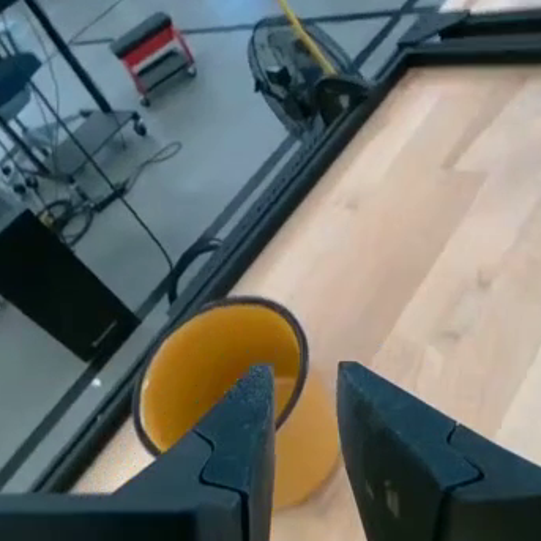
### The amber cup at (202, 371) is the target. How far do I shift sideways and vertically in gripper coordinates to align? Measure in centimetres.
4.5 cm left / 11.3 cm down

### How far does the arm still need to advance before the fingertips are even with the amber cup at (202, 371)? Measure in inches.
about 8.1 in

